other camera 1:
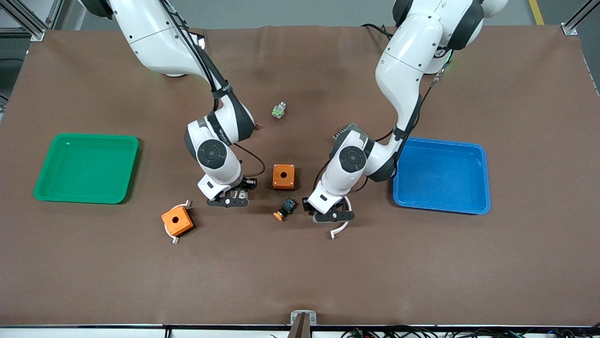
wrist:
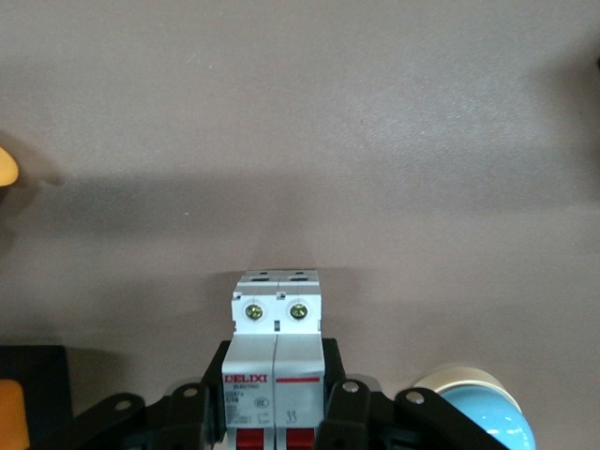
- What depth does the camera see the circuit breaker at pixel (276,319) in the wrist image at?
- 5.9 inches
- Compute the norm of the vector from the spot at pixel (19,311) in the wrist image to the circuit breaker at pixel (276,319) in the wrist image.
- 5.7 inches
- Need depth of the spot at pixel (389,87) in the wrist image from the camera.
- 6.8 inches
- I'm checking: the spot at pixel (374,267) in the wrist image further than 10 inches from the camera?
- no
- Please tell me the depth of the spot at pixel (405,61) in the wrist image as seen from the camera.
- 6.7 inches
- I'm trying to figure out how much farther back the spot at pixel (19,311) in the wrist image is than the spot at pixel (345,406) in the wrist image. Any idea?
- 3.4 inches
